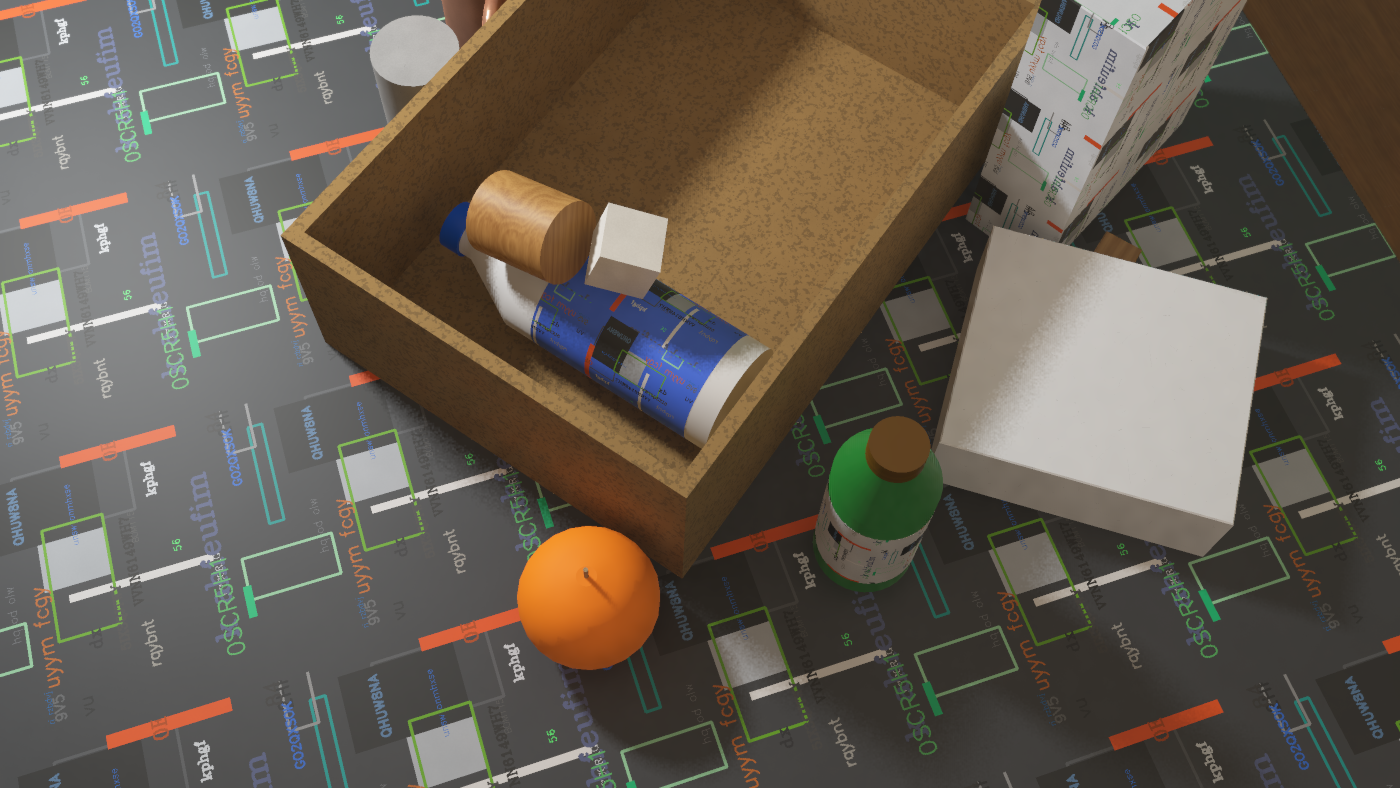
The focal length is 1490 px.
In the real world, the longest dimension of the cylinder located at column 530, row 226 is about 7.0 centimetres.
The cylinder located at column 530, row 226 appears at a camera distance of 79.1 centimetres.
The physical width of the cylinder located at column 530, row 226 comes out to 4.6 centimetres.
The true width of the cube located at column 626, row 251 is 3.8 centimetres.
The photo places the cube located at column 626, row 251 at a depth of 78.7 centimetres.
